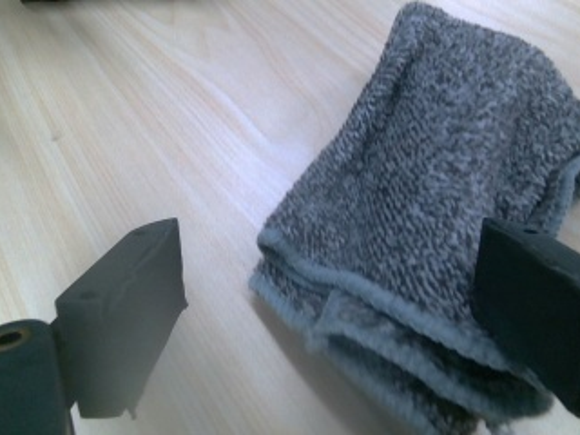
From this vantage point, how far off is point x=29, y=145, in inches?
Around 7.8 in.

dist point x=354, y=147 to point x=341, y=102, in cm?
About 5.5 cm, straight-line.

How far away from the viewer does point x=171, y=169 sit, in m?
It's 0.182 m away.

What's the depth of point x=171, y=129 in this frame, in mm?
The camera is 193 mm from point x=171, y=129.

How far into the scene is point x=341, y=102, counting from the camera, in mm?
About 189 mm from the camera.

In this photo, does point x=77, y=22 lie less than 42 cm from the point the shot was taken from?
Yes

